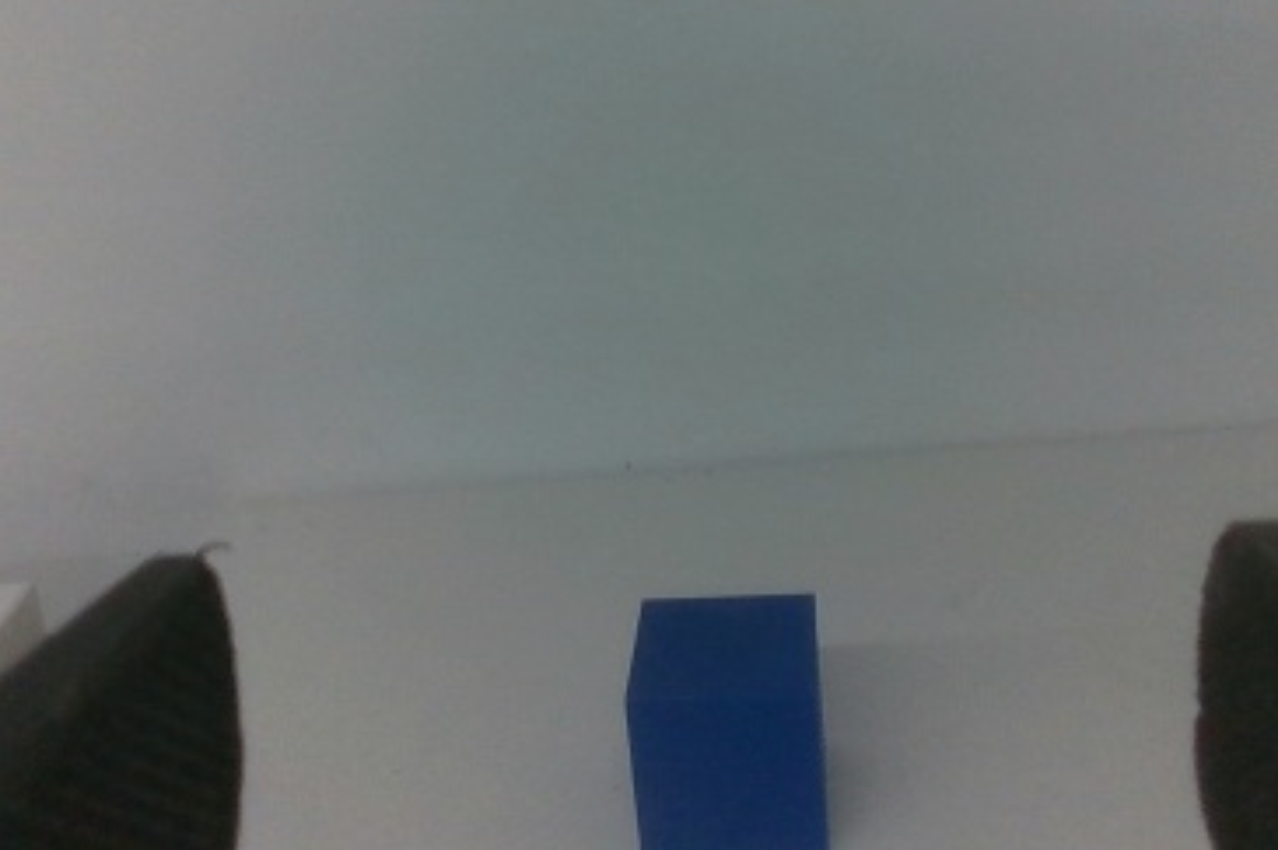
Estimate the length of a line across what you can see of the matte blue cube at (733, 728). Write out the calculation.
True size ≈ 5.0 cm
Endpoints: (628, 731), (820, 726)
Apparent size = √((820 - 628)² + (731 - 726)²) = 192 px
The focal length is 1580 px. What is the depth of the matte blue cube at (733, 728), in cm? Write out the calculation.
Depth = focal length · true size / apparent size = 1580 · 5.0 / 192 = 41.1 cm
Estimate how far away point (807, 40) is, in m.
0.61
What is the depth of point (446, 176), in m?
0.62
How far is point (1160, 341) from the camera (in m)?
0.64
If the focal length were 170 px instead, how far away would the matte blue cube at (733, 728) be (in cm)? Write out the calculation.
Depth = focal length · true size / apparent size = 170 · 5.0 / 192 = 4.4 cm
